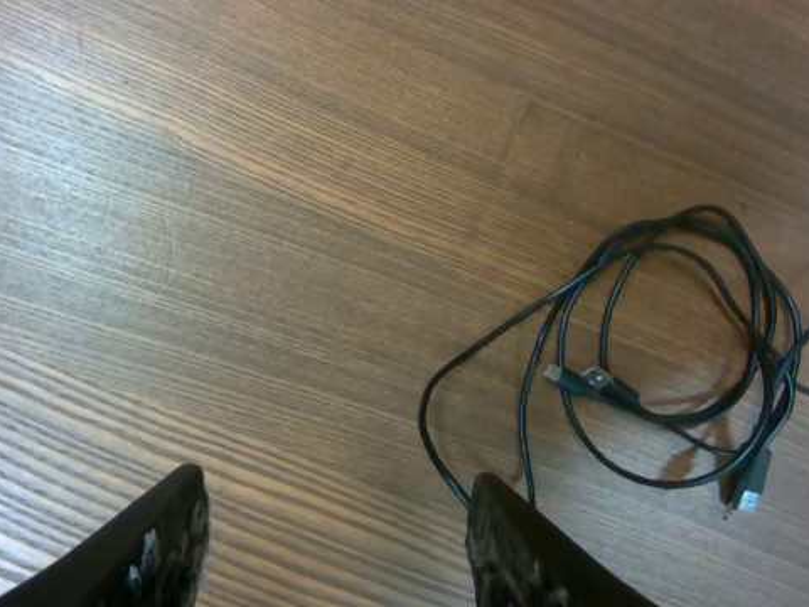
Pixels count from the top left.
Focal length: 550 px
distance left right from fingers to the small plug connector at (750, 481), in cm? Answer: right by 23.0 centimetres
Checking: how far is the small plug connector at (750, 481) from my camera right now, in cm? Answer: 30.6 centimetres
